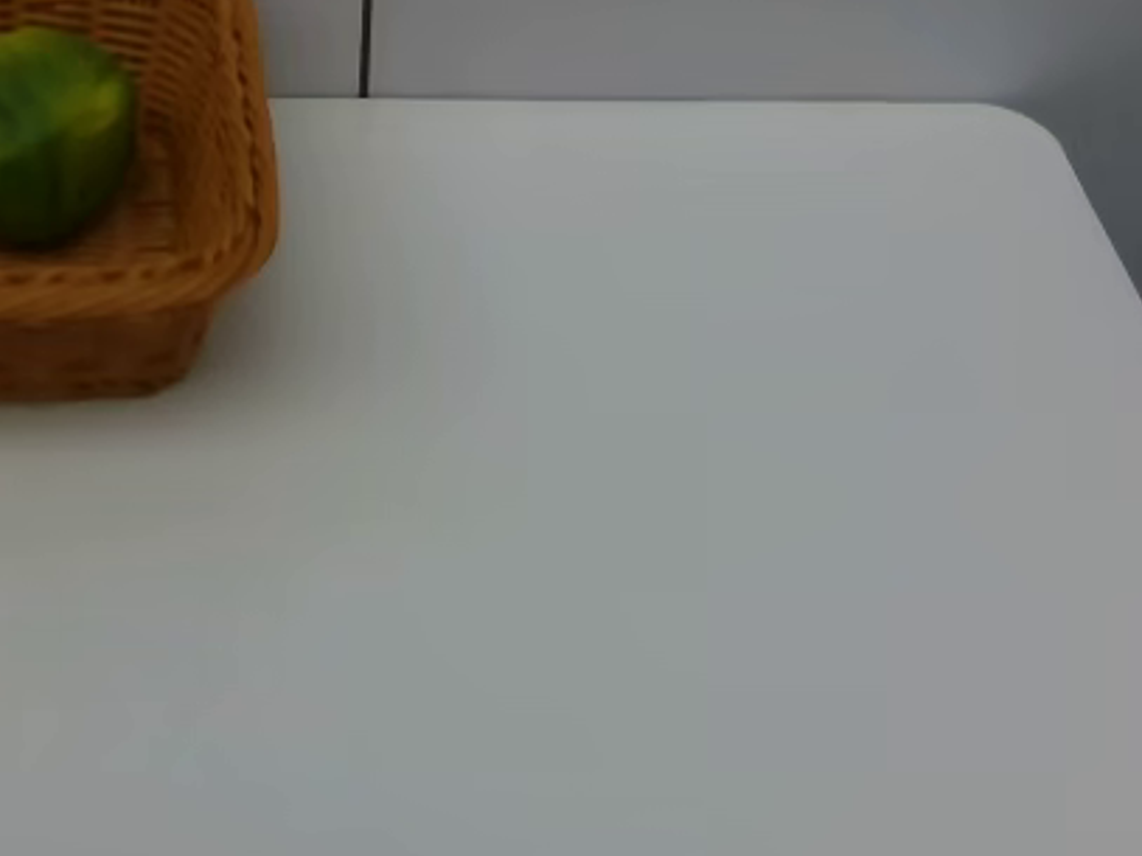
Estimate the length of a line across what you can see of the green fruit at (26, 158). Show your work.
True span ≈ 6.6 cm
Endpoints: (26, 29), (26, 245)
Apparent span = 245 - 29 = 216 px
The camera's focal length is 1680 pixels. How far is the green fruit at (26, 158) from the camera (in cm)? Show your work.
Depth = focal length · true span / apparent span = 1680 · 6.6 / 216 = 51.3 cm
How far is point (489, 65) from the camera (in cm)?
62.9
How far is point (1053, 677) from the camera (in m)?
0.469
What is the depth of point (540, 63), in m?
0.629
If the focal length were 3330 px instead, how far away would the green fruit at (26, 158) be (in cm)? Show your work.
Depth = focal length · true span / apparent span = 3330 · 6.6 / 216 = 101.8 cm
